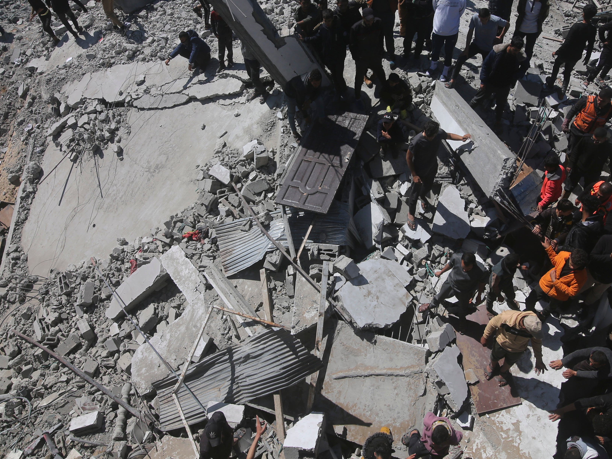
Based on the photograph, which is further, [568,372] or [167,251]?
[167,251]

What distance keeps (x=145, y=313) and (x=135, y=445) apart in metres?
1.50

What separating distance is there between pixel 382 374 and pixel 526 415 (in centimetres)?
149

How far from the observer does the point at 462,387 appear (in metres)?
4.66

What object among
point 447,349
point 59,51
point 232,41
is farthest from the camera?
point 59,51

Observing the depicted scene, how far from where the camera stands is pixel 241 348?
196 inches

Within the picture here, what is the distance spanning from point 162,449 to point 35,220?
5.11 meters

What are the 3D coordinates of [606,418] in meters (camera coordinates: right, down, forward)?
(2.54, 1.57, 3.74)

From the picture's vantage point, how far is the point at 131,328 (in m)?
6.31

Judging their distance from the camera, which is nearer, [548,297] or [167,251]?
[548,297]

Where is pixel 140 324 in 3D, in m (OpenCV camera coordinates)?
(-2.10, 1.19, 6.22)

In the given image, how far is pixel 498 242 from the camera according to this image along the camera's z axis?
17.9 ft

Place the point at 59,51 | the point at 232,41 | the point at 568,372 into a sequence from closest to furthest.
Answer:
the point at 568,372
the point at 232,41
the point at 59,51

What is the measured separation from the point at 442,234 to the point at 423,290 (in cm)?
75

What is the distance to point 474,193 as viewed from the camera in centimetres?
573

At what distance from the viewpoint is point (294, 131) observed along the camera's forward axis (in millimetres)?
6769

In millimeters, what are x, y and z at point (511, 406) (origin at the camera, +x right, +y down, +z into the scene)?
(2121, 1778, 4624)

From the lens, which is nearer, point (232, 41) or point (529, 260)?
point (529, 260)

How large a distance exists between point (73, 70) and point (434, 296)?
891 centimetres

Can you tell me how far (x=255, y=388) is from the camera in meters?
4.87

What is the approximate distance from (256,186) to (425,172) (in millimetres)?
2438

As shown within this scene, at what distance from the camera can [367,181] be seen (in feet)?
20.3

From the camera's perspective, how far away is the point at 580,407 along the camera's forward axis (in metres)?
4.16
